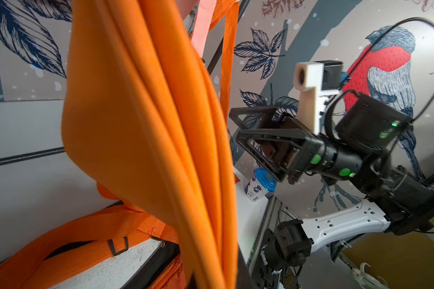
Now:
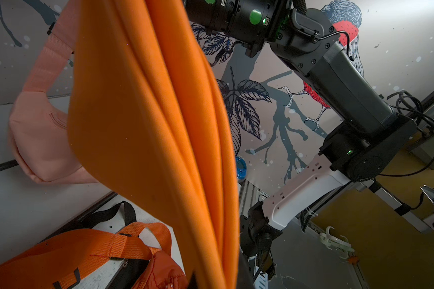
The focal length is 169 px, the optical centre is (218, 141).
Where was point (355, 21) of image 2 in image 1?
[408, 47]
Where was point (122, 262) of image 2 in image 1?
[160, 242]
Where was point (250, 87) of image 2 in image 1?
[288, 104]
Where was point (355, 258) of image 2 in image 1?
out of view
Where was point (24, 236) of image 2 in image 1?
[92, 202]
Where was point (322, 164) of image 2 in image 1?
moved
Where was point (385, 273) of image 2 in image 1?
out of view
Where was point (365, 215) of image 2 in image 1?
[410, 258]
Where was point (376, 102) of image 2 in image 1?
moved
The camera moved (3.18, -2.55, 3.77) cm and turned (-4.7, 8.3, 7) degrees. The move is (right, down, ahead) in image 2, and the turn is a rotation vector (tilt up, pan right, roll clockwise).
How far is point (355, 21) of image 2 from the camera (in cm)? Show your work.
In image 1: (408, 47)
Lens distortion: small, but non-square pixels can throw off triangulation
Depth by eye: about 47.6 cm
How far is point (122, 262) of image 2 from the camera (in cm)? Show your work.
In image 1: (160, 242)
Lens distortion: small, but non-square pixels can throw off triangulation
Depth by eye: about 33.6 cm
